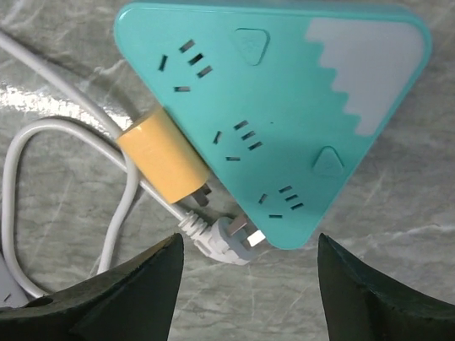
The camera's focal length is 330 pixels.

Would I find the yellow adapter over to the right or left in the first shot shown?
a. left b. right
a. left
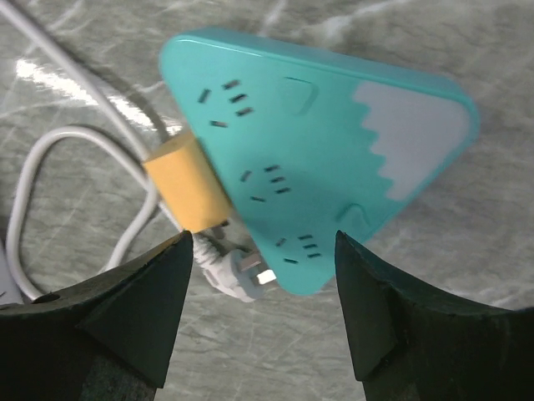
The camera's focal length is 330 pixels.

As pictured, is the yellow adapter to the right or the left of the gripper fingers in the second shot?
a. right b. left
b. left
